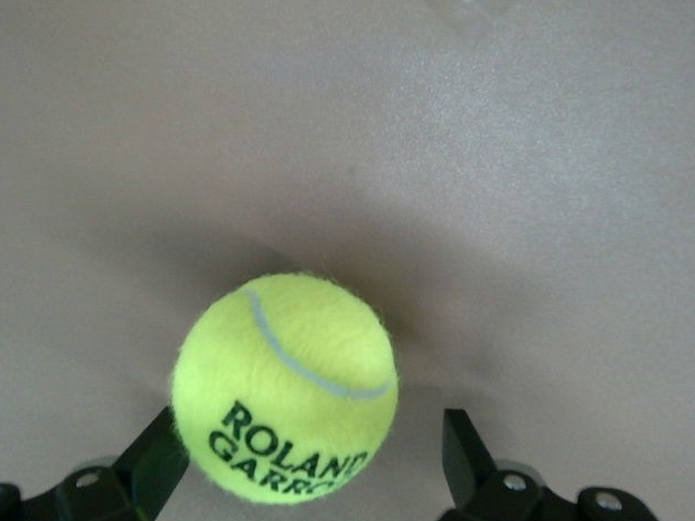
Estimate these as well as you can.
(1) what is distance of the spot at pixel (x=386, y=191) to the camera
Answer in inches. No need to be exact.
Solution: The spot at pixel (x=386, y=191) sits about 6 in away.
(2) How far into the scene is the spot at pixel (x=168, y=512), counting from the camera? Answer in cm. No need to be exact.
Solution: Estimated at 19 cm.
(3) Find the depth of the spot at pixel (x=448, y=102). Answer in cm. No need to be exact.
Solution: About 15 cm from the camera.
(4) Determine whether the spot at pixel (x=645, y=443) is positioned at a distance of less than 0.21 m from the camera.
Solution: yes
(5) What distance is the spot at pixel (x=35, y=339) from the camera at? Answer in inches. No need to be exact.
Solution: Estimated at 7 in.
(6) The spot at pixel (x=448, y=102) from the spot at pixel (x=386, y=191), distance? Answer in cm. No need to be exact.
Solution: Roughly 4 cm.
